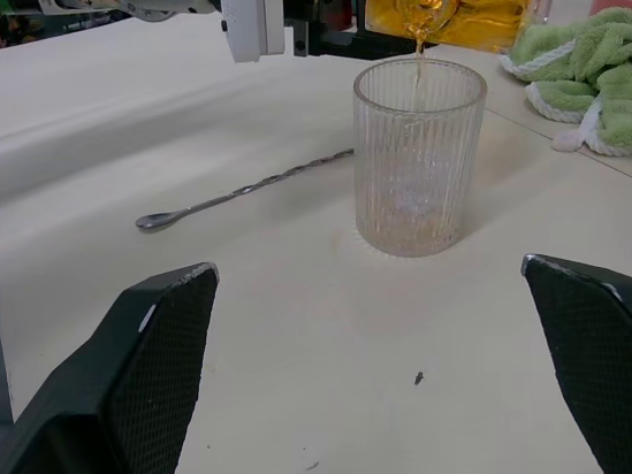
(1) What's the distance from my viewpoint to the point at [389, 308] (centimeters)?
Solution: 24.7 cm
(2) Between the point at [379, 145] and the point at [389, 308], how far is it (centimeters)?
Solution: 8.8 cm
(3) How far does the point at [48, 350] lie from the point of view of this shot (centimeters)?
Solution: 23.9 cm
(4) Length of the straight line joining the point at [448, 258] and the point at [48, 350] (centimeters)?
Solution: 22.8 cm
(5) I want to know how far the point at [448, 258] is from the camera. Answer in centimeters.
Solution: 27.2 cm
